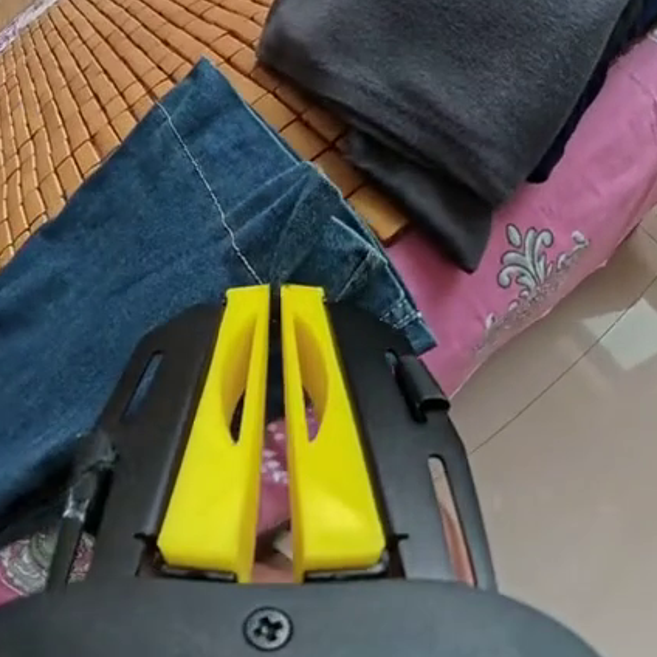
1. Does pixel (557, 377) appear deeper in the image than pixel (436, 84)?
Yes.
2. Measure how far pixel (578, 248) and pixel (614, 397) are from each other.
55.7 cm.
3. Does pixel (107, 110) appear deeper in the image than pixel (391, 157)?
Yes.
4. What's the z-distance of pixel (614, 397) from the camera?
68.4 cm.
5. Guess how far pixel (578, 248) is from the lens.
27.4 cm.
